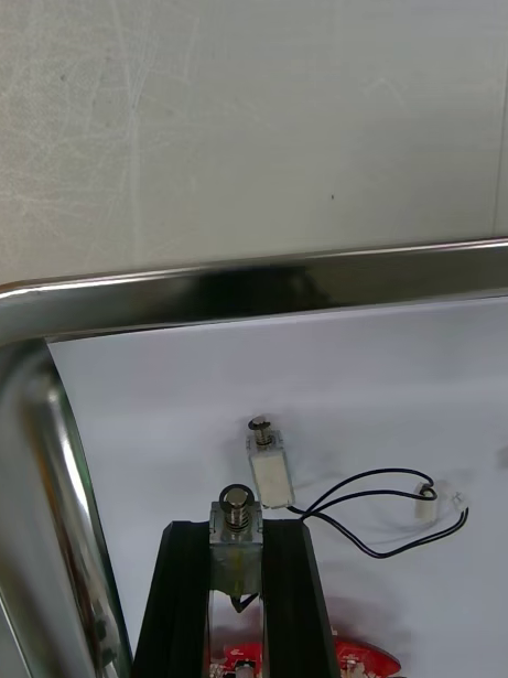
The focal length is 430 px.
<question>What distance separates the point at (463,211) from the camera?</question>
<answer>11.8 centimeters.</answer>
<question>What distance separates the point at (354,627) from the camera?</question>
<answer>16.8 centimeters.</answer>
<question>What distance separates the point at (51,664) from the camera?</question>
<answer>13.4 centimeters.</answer>
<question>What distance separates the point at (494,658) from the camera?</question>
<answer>18.0 centimeters.</answer>
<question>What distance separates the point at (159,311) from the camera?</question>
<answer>9.0 centimeters.</answer>
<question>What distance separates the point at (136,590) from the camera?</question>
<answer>15.4 centimeters.</answer>
